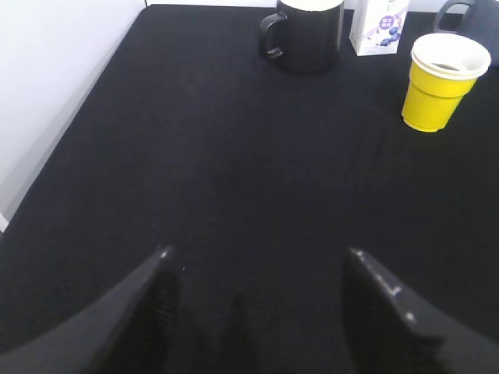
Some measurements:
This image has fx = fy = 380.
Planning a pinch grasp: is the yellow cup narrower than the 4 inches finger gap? yep
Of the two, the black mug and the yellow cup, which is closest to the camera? the yellow cup
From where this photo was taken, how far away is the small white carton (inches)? 19.7 inches
